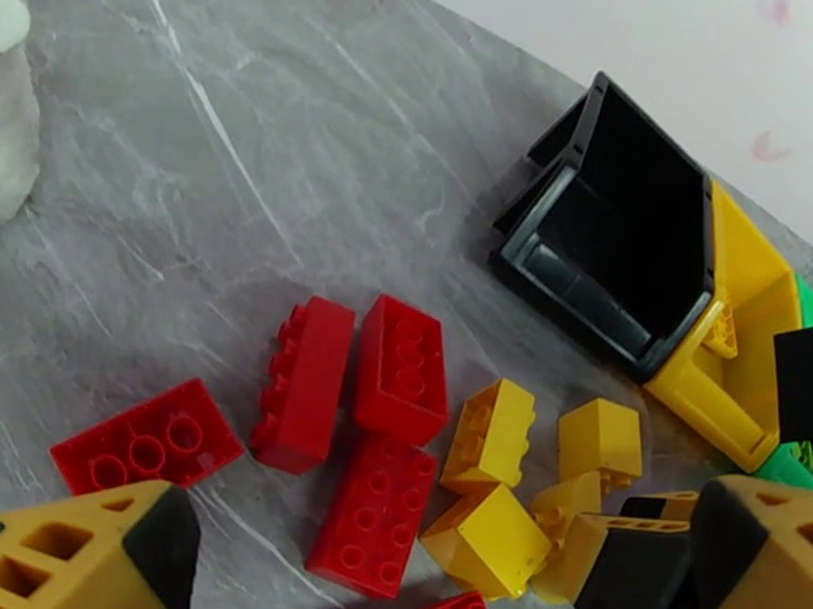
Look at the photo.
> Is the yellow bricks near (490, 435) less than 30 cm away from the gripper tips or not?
Yes.
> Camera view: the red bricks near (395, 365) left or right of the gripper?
Left.
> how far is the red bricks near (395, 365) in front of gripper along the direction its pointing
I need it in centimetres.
12.2 cm.
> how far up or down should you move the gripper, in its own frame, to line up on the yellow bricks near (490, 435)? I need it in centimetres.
10.0 cm down.
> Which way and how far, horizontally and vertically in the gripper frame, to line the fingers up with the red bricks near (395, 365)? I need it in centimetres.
2.2 cm left, 6.9 cm down.
